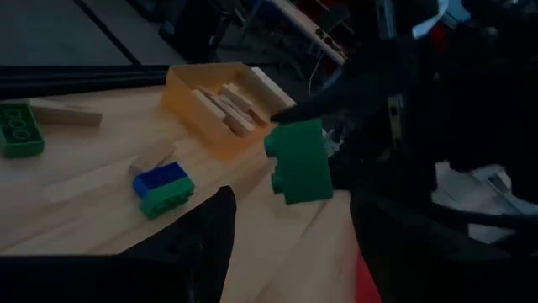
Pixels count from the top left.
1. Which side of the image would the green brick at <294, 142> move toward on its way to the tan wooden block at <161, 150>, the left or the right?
Left.
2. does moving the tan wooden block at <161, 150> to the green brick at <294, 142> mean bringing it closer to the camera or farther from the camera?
Closer.
